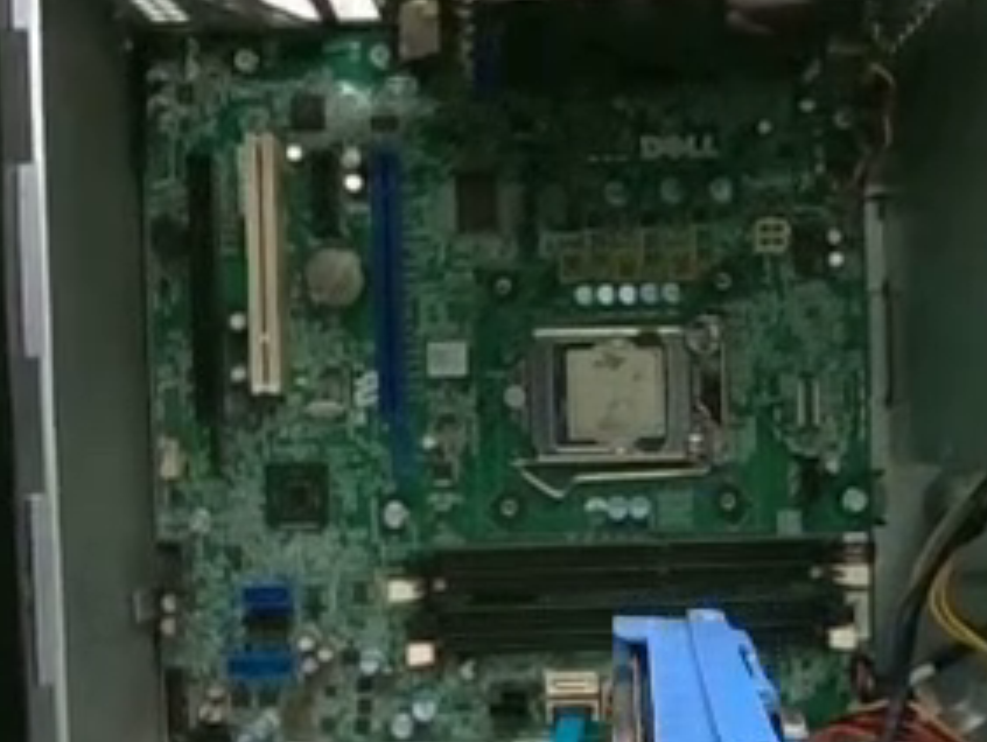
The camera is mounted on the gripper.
distance camera to the green motherboard - 18.6 inches
the green motherboard - width - 9.6 inches
